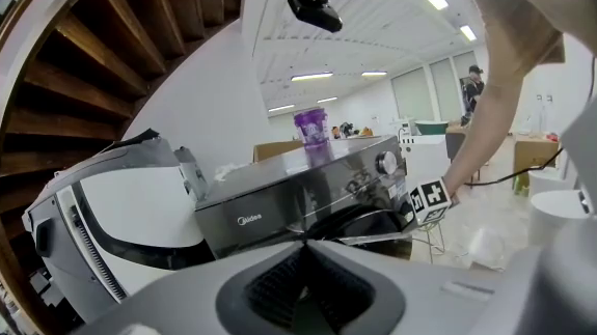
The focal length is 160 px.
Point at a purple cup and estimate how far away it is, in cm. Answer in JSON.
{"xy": [309, 127], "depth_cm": 70.8}
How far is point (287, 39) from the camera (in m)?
2.20
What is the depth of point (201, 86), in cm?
136.0
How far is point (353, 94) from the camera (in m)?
5.82
